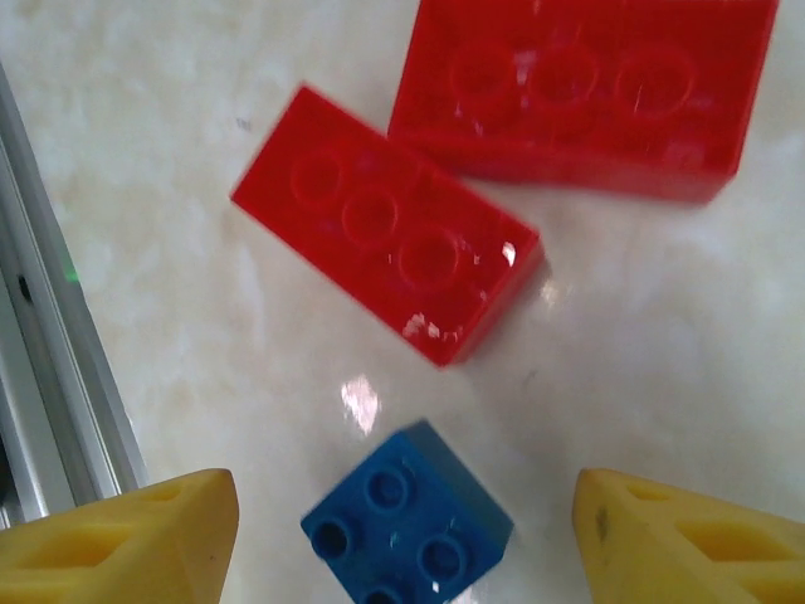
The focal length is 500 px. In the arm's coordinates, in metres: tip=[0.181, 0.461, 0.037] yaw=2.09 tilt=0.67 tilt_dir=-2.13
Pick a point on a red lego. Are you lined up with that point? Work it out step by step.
Red lego: pixel (613, 95)
Where the gripper would land, going straight down: (412, 489)
Error right in the picture ≈ 0.040 m
Error up in the picture ≈ 0.073 m
Picture right, in the arm's axes = (cos(yaw), sin(yaw)) = (cos(2.09), sin(2.09)) = (-0.496, 0.868)
Picture up, in the arm's axes = (-sin(yaw), cos(yaw)) = (-0.868, -0.496)
Move = error right × picture right + error up × picture up = 0.040 × (-0.496, 0.868) + 0.073 × (-0.868, -0.496) = (-0.083, -0.001) m
New position = tip + move = (0.181, 0.461) + (-0.083, -0.001) = (0.098, 0.460) m
Length of the move = √((-0.083)² + (-0.001)²) = 0.083 m
Lined up (within 0.02 m)? 0.083 ≥ 0.02, so no
